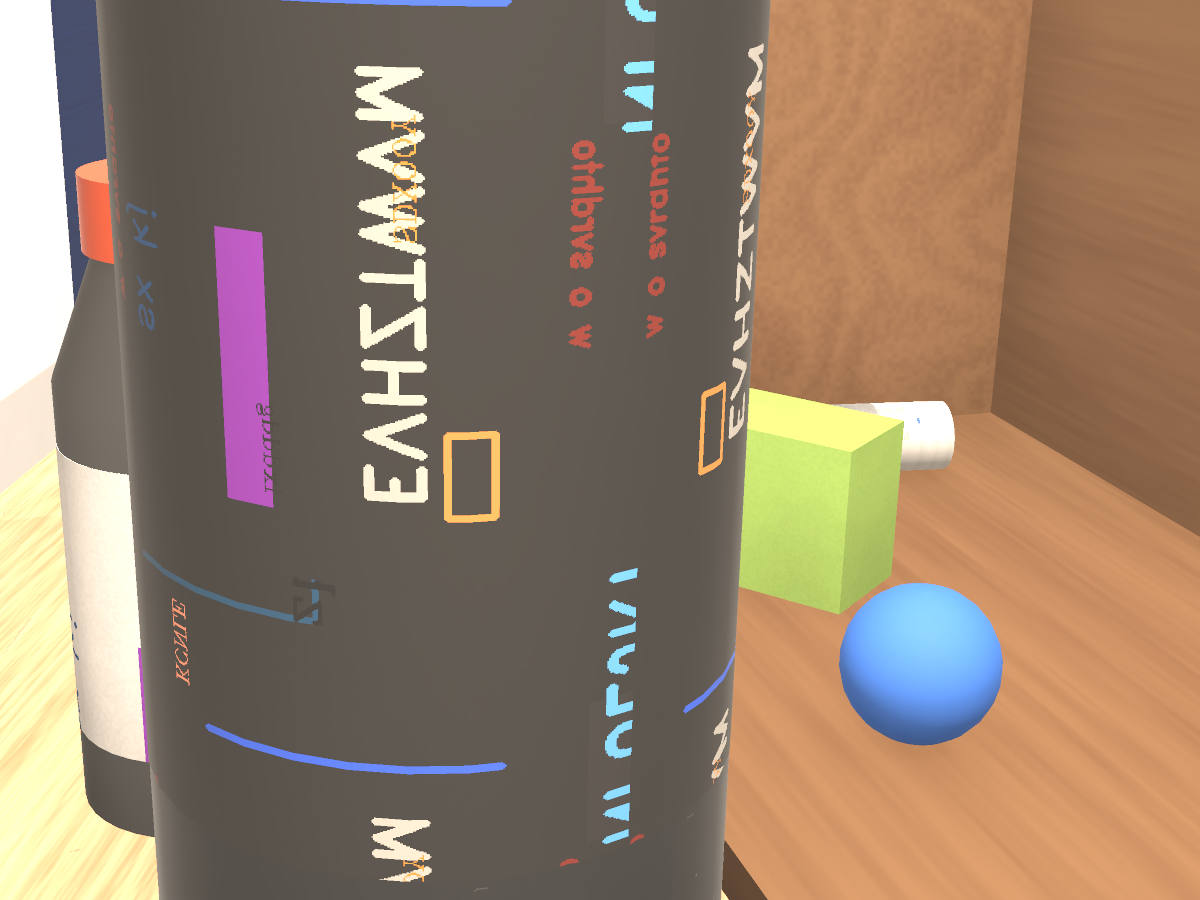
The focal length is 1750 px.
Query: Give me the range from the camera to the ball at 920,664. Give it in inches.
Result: 12.2 inches, roughly.
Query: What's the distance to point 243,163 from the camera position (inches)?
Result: 7.9 inches, roughly.
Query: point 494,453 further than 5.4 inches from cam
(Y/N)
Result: Y
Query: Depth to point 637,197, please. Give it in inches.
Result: Roughly 8.1 inches.
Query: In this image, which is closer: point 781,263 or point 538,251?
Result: Point 538,251, I think.
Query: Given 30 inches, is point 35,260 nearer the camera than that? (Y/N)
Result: N
